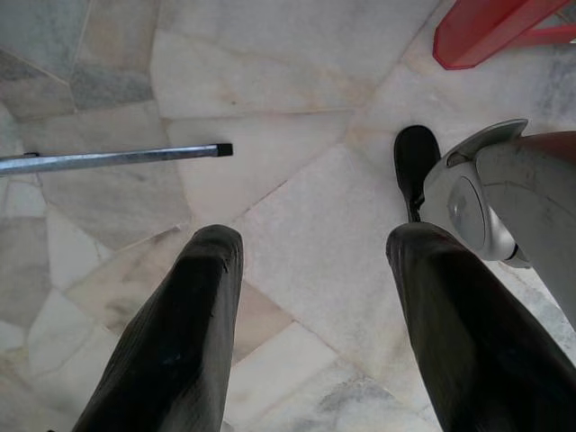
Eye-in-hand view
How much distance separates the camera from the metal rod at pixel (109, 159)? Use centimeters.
About 49.8 centimeters
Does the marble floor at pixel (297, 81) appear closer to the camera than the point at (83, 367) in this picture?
Yep
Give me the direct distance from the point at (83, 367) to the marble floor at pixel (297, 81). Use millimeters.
About 802 millimeters
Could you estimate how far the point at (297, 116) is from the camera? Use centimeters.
About 62.2 centimeters
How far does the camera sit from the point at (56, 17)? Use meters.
About 0.645 meters
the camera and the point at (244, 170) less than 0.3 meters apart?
Nope
